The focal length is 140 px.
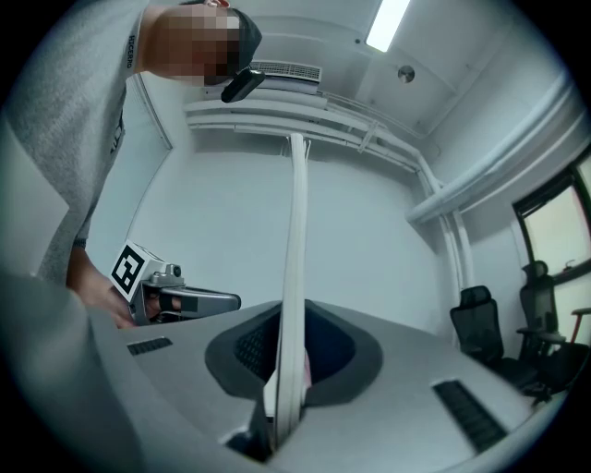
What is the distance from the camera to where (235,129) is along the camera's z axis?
1172mm

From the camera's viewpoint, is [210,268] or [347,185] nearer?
[210,268]

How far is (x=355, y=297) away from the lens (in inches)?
40.40

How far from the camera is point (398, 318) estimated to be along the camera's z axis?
1.016m

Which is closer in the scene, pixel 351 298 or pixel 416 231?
pixel 351 298

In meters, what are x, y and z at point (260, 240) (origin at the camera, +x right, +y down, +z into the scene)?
(-0.272, 0.060, 1.042)

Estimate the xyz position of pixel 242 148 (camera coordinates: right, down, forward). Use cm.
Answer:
(-59.8, -93.6, 134.2)

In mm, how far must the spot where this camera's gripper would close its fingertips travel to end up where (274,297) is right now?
919

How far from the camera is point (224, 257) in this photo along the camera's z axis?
0.952 metres

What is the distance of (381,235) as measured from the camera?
1.245 meters

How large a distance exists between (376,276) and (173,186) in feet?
6.840

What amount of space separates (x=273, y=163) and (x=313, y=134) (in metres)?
0.497

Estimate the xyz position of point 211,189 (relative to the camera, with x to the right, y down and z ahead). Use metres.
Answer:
(-0.775, -0.391, 1.116)

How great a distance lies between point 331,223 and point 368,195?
0.605 metres

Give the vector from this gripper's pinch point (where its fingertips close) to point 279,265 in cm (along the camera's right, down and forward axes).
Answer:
(-11.9, 18.8, 89.5)

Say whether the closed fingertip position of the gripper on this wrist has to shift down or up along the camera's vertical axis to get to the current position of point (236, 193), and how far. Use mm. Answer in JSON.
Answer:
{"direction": "up", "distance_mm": 400}

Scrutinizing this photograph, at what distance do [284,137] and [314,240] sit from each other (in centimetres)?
131.1

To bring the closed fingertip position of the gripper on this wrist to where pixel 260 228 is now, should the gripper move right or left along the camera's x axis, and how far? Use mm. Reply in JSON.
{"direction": "left", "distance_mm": 274}

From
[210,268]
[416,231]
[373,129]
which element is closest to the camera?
[210,268]

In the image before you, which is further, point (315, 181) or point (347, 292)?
point (315, 181)

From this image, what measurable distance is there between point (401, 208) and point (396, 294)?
97.7 centimetres

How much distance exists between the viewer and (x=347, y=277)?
1069 millimetres

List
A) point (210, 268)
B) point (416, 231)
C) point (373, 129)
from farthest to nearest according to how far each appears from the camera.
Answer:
point (416, 231) > point (373, 129) > point (210, 268)

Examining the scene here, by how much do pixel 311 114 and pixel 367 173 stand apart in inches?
36.62

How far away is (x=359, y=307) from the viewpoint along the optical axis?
1.008 metres

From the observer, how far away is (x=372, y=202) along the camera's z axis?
4.437 ft

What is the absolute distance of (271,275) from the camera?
96.9 centimetres
